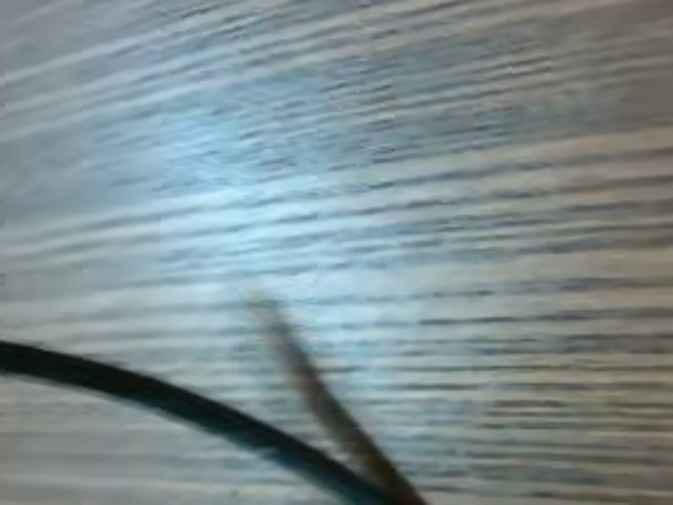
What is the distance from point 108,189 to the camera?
0.124m

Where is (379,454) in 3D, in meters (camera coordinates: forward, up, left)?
(0.101, -0.026, -0.006)

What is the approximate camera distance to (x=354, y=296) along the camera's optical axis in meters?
0.102

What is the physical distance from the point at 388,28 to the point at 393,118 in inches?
0.43

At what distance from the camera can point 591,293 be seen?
0.284ft

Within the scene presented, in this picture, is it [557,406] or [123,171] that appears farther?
[123,171]

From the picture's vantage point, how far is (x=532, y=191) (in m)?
0.090

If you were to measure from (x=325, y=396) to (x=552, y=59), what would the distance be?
0.050 meters

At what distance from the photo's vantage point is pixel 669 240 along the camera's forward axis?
0.082m

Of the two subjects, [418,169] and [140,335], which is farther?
[140,335]

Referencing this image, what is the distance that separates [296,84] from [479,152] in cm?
2.7

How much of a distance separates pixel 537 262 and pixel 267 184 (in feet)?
0.128

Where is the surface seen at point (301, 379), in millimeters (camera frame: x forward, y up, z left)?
(107, -17, 5)

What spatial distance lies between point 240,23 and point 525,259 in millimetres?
51

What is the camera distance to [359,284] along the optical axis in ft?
0.334

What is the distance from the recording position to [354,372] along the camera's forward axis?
102mm

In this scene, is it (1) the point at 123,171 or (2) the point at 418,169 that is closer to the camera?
(2) the point at 418,169

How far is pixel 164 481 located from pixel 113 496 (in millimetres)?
12

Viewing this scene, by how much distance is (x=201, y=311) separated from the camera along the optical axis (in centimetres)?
11.5

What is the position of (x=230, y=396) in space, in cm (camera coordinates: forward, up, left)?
(11.3, -2.1, 1.5)

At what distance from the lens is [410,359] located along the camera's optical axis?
0.098 meters
